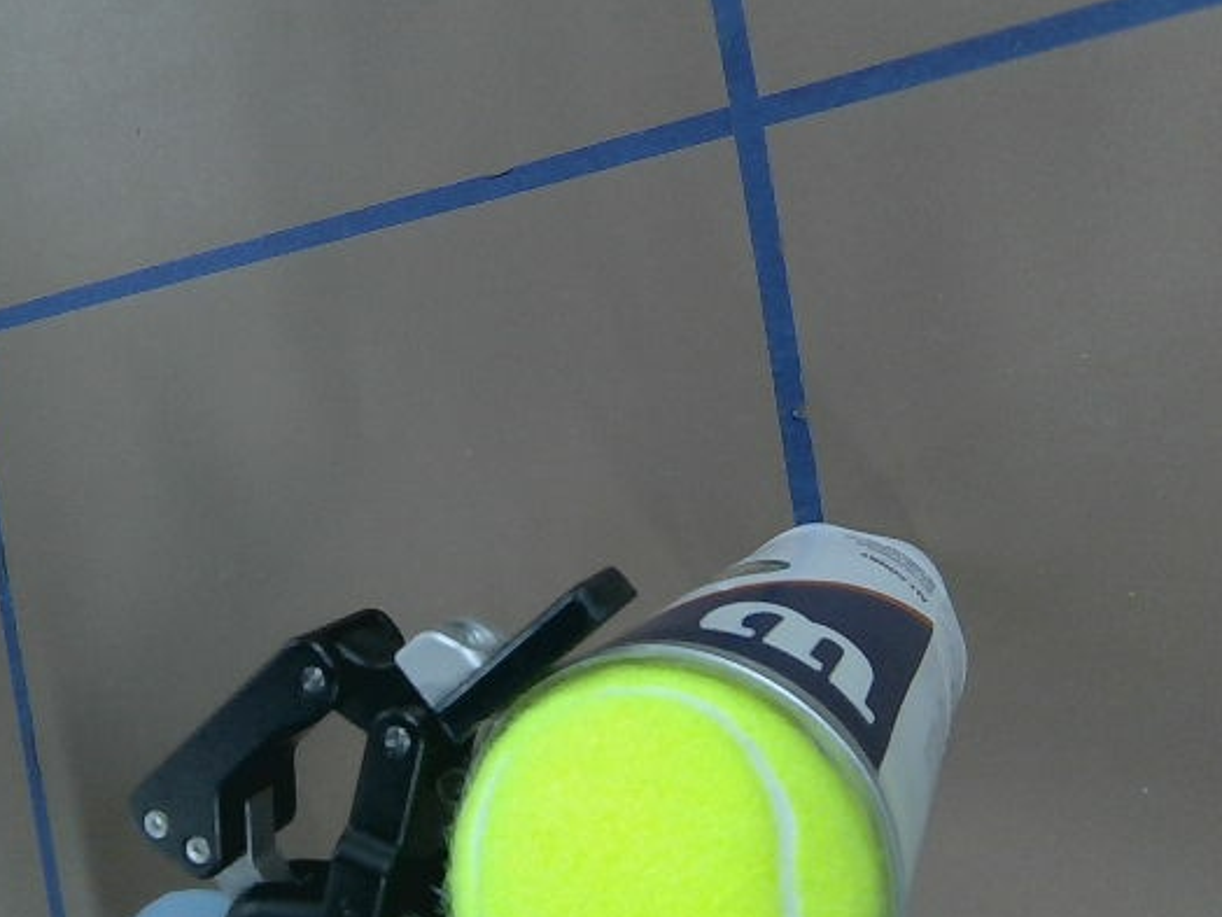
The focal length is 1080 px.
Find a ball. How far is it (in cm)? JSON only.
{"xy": [663, 841], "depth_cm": 14.8}
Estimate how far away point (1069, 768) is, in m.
0.342
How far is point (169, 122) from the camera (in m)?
0.479
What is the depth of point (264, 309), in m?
0.464
